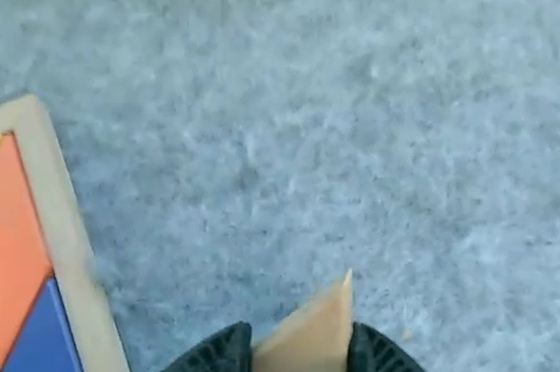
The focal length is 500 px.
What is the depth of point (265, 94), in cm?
16.9
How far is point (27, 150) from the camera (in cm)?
16.4
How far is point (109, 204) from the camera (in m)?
0.165
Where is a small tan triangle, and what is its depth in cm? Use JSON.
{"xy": [301, 361], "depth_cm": 12.1}
